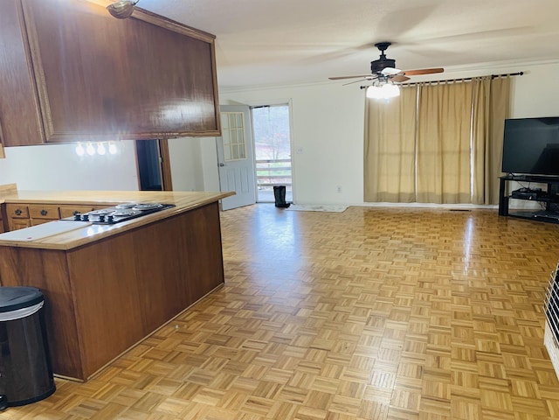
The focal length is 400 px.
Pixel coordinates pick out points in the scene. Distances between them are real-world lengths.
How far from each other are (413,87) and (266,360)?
516 centimetres

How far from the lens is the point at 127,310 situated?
254cm

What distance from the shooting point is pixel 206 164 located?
7195 millimetres

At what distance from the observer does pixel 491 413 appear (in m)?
1.85

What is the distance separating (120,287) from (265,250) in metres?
2.25

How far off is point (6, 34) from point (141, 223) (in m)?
1.20

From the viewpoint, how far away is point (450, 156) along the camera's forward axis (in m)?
6.14

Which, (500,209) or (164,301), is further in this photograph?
(500,209)

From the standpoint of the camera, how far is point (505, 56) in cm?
507

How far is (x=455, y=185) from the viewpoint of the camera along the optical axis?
245 inches

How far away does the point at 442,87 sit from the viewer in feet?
19.7

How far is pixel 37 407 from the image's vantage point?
203 centimetres

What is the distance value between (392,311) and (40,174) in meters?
4.45

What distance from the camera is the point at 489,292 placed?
10.4ft

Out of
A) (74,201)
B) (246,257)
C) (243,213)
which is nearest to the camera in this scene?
(74,201)

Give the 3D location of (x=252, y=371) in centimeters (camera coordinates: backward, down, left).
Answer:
(-227, 91, 15)

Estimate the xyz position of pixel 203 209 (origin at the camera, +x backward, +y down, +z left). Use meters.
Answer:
(-3.34, 0.00, 0.63)

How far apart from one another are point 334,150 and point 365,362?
16.6 ft

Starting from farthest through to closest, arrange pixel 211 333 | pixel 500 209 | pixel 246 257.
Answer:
pixel 500 209 → pixel 246 257 → pixel 211 333

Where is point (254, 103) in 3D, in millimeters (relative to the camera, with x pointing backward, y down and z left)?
(-7316, -1931, 453)

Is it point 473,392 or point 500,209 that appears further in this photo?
point 500,209

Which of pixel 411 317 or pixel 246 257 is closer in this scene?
pixel 411 317

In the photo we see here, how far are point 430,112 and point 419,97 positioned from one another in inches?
11.0
